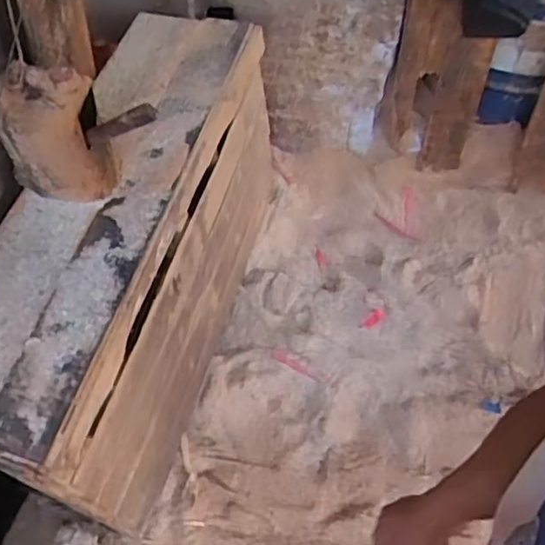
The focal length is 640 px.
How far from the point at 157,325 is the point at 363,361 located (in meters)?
0.671

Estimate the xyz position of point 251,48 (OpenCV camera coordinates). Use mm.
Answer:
(-50, -547, 1521)

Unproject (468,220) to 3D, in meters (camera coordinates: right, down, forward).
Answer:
(0.592, -0.163, 2.008)

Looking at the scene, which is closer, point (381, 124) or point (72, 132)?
point (72, 132)

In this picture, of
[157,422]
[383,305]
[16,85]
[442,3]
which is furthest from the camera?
[383,305]

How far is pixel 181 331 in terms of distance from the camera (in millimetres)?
1431

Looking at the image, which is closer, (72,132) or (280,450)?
(72,132)

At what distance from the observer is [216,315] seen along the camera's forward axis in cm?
162.7

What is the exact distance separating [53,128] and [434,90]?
3.846ft

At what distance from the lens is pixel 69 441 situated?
1022 millimetres

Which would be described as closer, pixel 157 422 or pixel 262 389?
pixel 157 422

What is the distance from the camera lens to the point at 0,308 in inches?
43.09

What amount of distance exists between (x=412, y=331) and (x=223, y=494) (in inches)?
26.43

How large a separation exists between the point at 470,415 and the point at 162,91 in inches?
43.18

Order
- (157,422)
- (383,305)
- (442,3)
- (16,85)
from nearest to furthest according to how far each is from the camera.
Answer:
(16,85), (157,422), (442,3), (383,305)

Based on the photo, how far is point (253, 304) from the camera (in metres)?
1.818

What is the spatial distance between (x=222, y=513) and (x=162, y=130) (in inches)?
34.28

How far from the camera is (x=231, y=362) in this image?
5.646ft

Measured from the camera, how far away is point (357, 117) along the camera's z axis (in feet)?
6.309

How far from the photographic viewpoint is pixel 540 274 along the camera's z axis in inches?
75.61

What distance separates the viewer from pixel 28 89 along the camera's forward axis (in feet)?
3.321

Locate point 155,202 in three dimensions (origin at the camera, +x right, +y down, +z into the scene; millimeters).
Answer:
(-224, -134, 1203)

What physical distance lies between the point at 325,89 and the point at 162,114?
676 mm
